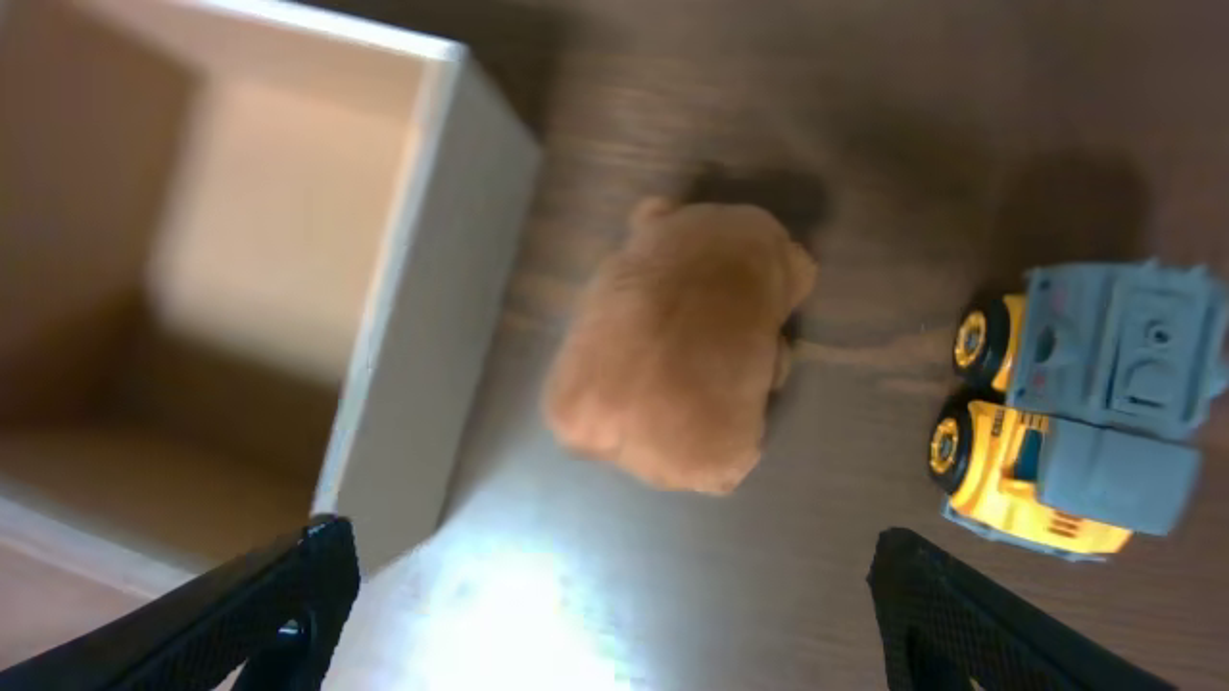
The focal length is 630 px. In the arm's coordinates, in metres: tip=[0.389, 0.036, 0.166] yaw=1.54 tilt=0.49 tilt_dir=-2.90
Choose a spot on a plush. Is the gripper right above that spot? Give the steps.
Plush: at (684, 365)
Spot straight below the gripper: (656, 466)
Offset right in the image ≈ 0.008 m
Offset up in the image ≈ 0.032 m
Image right, in the arm's axes = (cos(yaw), sin(yaw)) = (cos(1.54), sin(1.54)) = (0.031, 1.000)
Image up, in the arm's axes = (-sin(yaw), cos(yaw)) = (-1.000, 0.031)
Move = offset right × image right + offset up × image up = 0.008 × (0.031, 1.000) + 0.032 × (-1.000, 0.031) = (-0.032, 0.009) m
New position = tip + move = (0.389, 0.036) + (-0.032, 0.009) = (0.357, 0.045) m
Distance to move = √((-0.032)² + 0.009²) = 0.033 m
Lined up (within 0.02 m)? 0.033 ≥ 0.02, so no
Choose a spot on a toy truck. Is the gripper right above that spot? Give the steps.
Toy truck: at (1095, 432)
Spot straight below the gripper: (656, 466)
Offset right in the image ≈ 0.131 m
Offset up in the image ≈ 0.014 m
Image right, in the arm's axes = (cos(yaw), sin(yaw)) = (cos(1.54), sin(1.54)) = (0.031, 1.000)
Image up, in the arm's axes = (-sin(yaw), cos(yaw)) = (-1.000, 0.031)
Move = offset right × image right + offset up × image up = 0.131 × (0.031, 1.000) + 0.014 × (-1.000, 0.031) = (-0.010, 0.131) m
New position = tip + move = (0.389, 0.036) + (-0.010, 0.131) = (0.379, 0.167) m
Distance to move = √((-0.010)² + 0.131²) = 0.131 m
Lined up (within 0.02 m)? 0.131 ≥ 0.02, so no
